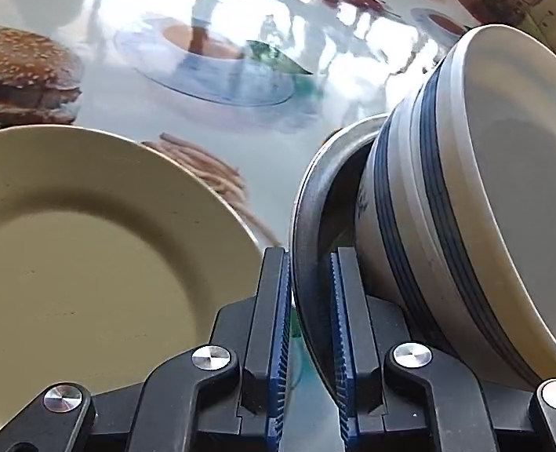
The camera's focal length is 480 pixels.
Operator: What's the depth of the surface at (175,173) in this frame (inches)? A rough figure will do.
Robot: 7 inches.
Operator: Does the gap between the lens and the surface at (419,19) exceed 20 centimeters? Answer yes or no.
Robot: Yes.
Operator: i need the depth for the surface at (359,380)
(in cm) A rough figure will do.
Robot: 8 centimeters.
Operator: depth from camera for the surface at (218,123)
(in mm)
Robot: 244 millimeters.
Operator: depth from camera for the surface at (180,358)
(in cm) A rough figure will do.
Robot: 8 centimeters.
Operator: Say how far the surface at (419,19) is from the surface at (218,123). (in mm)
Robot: 276 millimeters.
